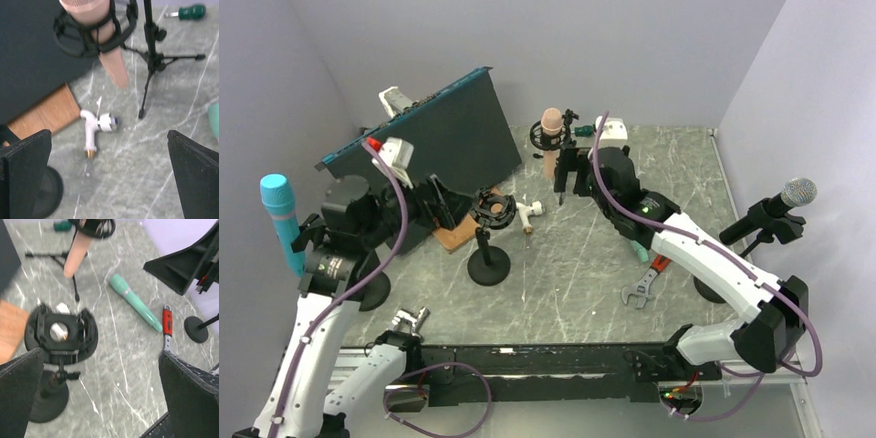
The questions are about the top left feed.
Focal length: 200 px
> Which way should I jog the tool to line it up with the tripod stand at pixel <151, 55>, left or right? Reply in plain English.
The lateral correction needed for the tripod stand at pixel <151, 55> is to the right.
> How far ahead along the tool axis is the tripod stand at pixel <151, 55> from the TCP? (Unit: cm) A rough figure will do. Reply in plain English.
In the gripper's forward direction, the gap from the tips to the tripod stand at pixel <151, 55> measures 24 centimetres.
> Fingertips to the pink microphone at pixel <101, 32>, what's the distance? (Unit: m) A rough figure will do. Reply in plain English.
The gap between the jaw tips and the pink microphone at pixel <101, 32> is about 0.12 metres.
